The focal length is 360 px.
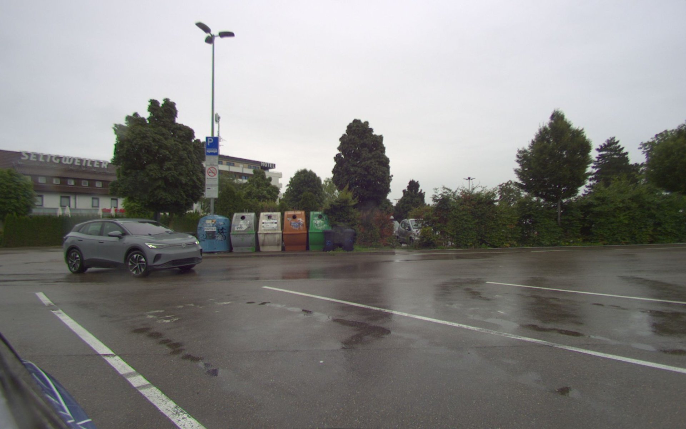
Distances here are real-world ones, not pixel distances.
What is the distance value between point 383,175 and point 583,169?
9391mm

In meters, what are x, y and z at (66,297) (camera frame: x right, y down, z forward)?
(-5.45, 1.65, 7.16)

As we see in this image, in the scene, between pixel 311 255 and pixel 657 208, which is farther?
pixel 657 208

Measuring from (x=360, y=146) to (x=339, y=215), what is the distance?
5983mm

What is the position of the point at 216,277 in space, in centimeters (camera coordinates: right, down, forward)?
(-511, 263, 1506)

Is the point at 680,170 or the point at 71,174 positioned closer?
the point at 680,170

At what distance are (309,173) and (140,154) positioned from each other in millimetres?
45024

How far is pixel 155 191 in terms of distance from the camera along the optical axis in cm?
1737

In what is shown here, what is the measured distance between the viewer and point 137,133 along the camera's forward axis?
55.2ft

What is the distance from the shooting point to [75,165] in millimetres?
56191

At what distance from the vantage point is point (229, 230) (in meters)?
15.7

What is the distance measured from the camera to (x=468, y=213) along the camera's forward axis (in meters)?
16.9

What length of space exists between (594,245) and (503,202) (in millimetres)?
4484

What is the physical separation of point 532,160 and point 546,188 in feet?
5.74

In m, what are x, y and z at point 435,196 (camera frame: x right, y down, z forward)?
(4.62, -0.78, 16.96)

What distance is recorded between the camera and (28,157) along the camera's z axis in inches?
2082

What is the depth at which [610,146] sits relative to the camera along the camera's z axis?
52296 millimetres

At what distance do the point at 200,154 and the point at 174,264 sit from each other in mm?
11325

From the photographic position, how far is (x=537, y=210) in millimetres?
17138

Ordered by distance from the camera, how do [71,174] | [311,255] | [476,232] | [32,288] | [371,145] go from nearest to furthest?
[32,288]
[311,255]
[476,232]
[371,145]
[71,174]

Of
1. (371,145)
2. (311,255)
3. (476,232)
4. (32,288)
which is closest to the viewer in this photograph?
(32,288)

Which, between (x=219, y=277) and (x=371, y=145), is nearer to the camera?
(x=219, y=277)

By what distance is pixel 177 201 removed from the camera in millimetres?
17678
